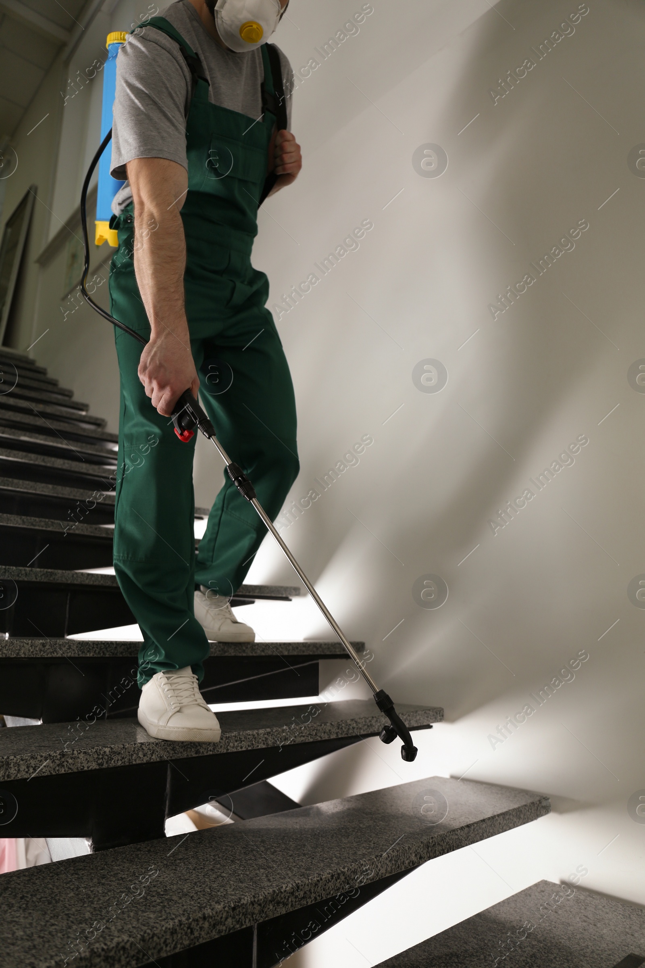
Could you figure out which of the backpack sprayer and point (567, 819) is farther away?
Point (567, 819) is the more distant one.
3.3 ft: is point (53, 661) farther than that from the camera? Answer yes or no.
Yes
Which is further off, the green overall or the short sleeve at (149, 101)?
My answer is the green overall.
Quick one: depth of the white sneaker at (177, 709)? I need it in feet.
That's 5.3 ft.
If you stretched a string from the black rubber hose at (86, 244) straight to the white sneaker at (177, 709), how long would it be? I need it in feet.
Best guess: 3.4 ft.
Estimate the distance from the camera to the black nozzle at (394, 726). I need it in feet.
The depth is 5.7 ft.
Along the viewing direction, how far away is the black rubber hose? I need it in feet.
It's about 6.3 ft away.
